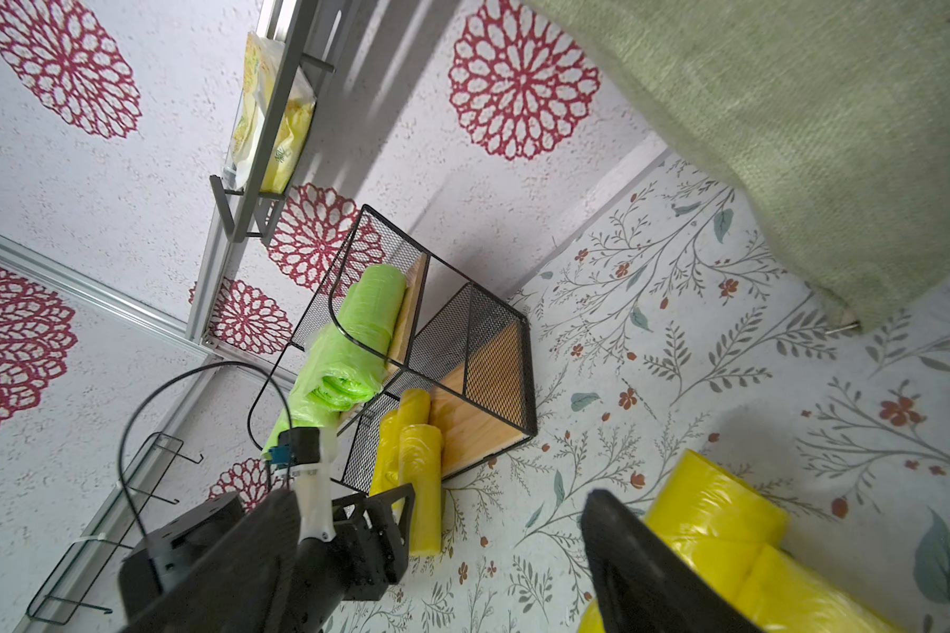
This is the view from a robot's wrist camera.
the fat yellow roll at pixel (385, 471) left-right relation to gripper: left
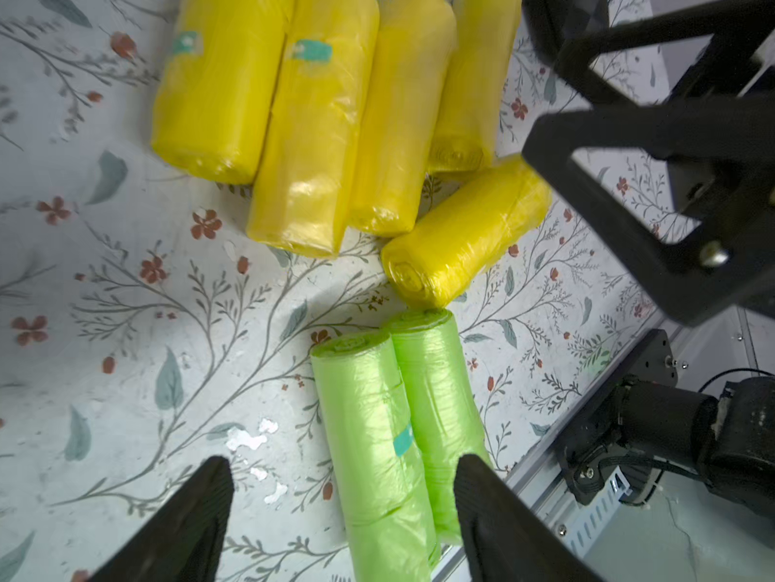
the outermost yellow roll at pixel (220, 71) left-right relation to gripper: left
